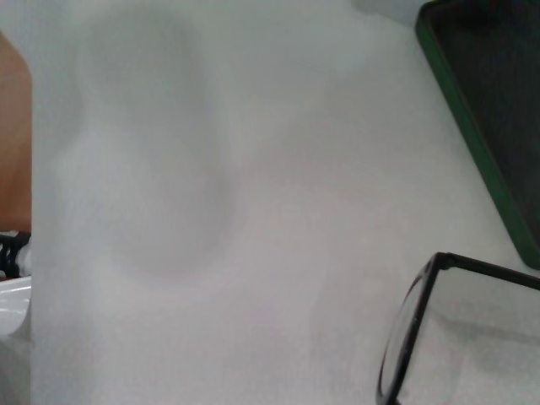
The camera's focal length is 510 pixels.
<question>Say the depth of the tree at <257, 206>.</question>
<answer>not in view</answer>
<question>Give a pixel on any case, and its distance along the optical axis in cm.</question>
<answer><497, 110>, 29.8 centimeters</answer>
